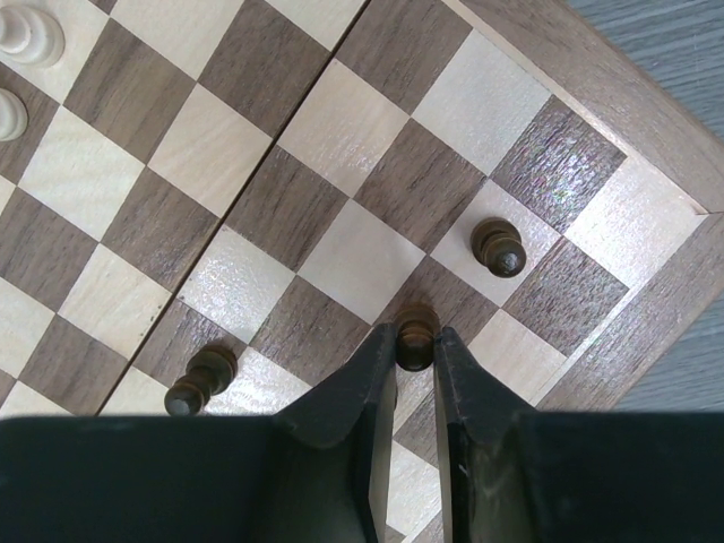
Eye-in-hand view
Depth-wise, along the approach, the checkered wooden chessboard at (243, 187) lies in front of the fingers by 4 centimeters.
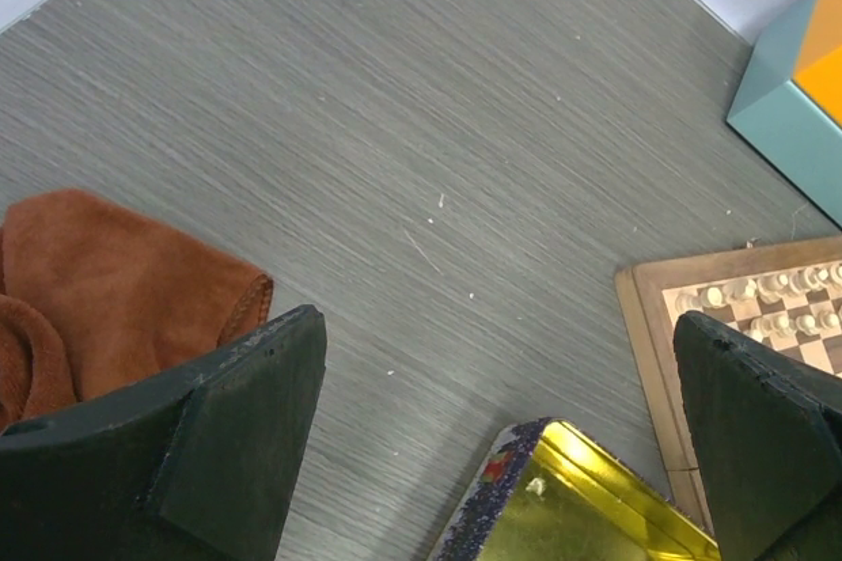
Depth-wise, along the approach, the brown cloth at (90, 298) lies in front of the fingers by 7 centimeters.
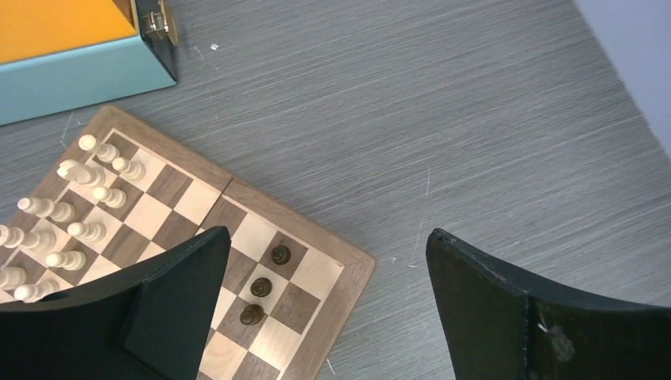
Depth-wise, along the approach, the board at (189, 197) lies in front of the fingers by 10 centimeters.
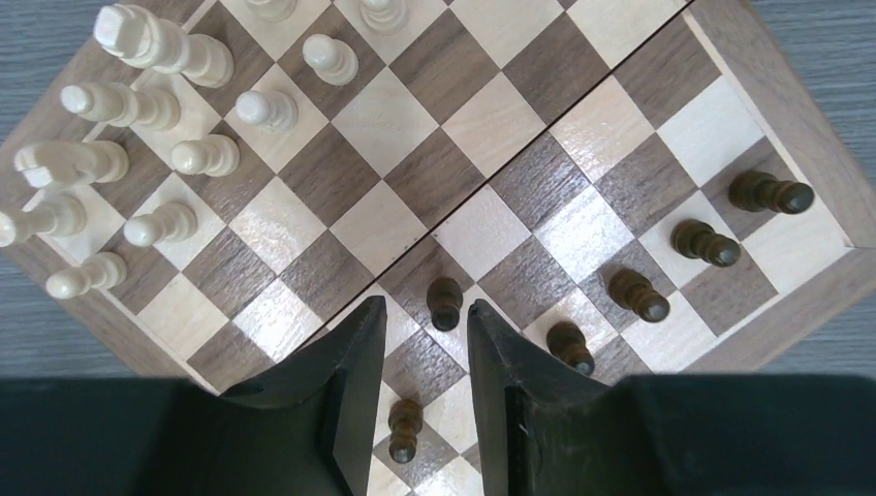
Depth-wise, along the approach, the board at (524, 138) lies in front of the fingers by 6 centimeters.
